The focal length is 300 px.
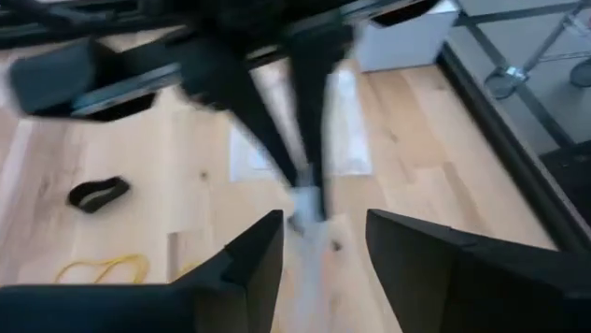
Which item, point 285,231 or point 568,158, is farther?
point 568,158

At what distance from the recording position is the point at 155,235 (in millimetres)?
293

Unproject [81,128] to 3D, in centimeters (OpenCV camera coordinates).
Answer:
(-25.7, -4.5, 36.2)

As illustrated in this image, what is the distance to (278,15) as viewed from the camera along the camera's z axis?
11.4cm

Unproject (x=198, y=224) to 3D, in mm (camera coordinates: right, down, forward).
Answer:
(-96, 57, 298)

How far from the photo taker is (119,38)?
1.471 ft

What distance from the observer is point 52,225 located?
0.298 metres

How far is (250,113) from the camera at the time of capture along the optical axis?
12.0 centimetres

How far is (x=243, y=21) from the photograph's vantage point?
11.0 cm

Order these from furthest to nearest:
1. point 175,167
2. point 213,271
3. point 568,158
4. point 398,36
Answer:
point 568,158 > point 398,36 > point 175,167 > point 213,271

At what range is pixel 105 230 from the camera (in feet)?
0.970

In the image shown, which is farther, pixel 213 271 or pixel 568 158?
pixel 568 158

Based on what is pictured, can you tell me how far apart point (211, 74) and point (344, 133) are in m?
0.259

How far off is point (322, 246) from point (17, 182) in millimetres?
334

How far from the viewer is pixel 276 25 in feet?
0.396

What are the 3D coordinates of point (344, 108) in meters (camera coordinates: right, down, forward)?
(0.061, -0.070, 0.373)

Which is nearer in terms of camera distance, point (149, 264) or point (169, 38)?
point (169, 38)

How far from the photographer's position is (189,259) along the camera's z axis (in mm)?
280

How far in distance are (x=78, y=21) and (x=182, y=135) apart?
0.849 ft

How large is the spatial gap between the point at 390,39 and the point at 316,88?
29.5 centimetres

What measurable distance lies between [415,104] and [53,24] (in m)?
0.512

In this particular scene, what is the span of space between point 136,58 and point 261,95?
0.057 metres

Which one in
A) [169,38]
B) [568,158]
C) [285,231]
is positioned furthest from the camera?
[568,158]
